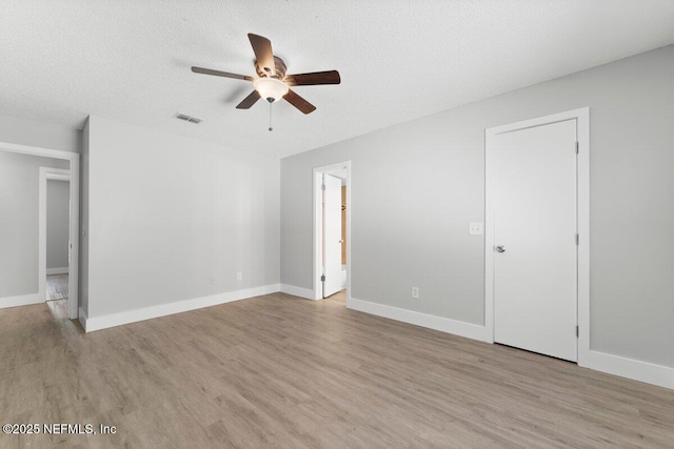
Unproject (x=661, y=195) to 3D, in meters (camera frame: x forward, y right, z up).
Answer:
(2.08, 2.46, 0.22)

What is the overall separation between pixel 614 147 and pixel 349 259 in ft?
9.92

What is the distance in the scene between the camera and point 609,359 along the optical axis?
224 centimetres

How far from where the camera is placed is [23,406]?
1857 millimetres

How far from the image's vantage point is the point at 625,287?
220 cm

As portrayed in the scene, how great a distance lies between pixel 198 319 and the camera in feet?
11.9

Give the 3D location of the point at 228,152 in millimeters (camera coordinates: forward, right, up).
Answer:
(4484, -1779, 1169)

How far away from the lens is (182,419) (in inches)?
68.2

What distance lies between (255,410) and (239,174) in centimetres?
367

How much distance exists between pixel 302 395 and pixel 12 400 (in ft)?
6.66

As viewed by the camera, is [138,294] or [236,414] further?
[138,294]

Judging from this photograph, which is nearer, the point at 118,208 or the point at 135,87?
the point at 135,87

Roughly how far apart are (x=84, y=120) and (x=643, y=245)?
19.1 ft

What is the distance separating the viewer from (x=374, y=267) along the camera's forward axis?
12.6 ft

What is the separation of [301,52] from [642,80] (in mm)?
2666

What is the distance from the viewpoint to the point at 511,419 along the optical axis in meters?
1.73

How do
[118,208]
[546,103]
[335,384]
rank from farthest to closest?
[118,208] > [546,103] > [335,384]

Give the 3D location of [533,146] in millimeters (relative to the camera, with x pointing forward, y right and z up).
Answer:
(2623, 1875, 744)

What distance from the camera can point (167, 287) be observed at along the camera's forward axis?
382 cm

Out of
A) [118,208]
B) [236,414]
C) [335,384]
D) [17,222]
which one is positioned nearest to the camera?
[236,414]

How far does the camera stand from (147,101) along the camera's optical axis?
114 inches

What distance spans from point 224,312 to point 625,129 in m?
4.71
